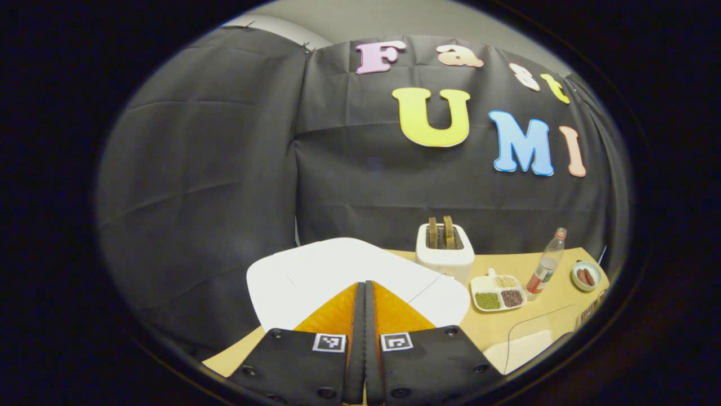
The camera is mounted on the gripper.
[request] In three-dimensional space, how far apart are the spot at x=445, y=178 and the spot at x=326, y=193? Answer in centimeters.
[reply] 53.9
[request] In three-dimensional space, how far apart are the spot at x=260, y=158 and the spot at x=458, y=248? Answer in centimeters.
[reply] 84.6
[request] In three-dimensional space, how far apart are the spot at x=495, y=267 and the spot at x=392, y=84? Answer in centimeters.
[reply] 94.5
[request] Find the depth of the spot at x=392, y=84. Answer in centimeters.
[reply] 65.3
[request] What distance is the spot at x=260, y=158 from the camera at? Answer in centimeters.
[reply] 70.2
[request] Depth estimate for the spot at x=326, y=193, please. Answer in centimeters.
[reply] 83.8
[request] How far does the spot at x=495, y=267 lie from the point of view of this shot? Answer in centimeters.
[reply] 44.2
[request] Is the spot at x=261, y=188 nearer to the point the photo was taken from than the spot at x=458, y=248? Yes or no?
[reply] No
